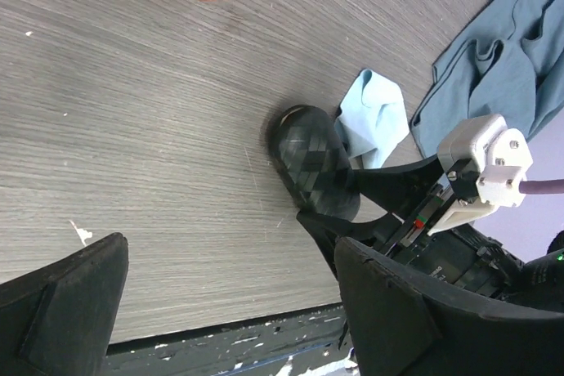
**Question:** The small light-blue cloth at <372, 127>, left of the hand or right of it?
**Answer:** Right

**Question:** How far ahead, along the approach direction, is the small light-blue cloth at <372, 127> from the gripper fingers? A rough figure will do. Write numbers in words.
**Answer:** Twenty-two centimetres

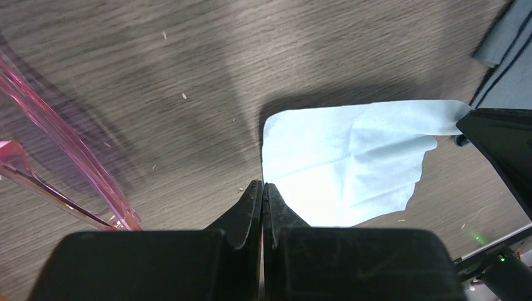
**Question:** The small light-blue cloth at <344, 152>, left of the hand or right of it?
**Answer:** Right

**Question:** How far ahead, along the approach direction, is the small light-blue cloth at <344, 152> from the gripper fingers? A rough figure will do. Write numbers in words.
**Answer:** Three centimetres

